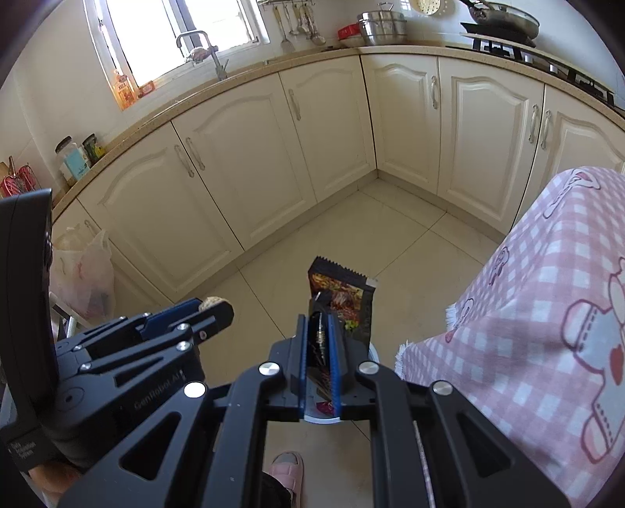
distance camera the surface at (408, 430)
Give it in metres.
0.046 metres
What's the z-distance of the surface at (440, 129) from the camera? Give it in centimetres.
78.5 centimetres
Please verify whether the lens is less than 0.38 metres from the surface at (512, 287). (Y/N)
Y
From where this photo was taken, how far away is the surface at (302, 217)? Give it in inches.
47.2 inches
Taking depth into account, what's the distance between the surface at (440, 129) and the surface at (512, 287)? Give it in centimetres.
89.1 centimetres
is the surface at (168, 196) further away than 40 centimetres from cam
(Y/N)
Y
